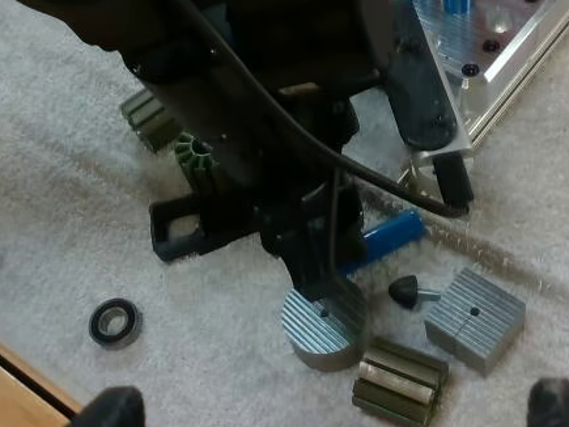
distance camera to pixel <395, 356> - 0.424 metres
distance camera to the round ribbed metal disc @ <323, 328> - 0.440 metres
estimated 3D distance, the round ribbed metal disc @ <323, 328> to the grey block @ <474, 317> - 0.082 metres
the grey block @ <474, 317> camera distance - 0.433 metres
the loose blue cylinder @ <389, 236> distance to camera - 0.478 metres
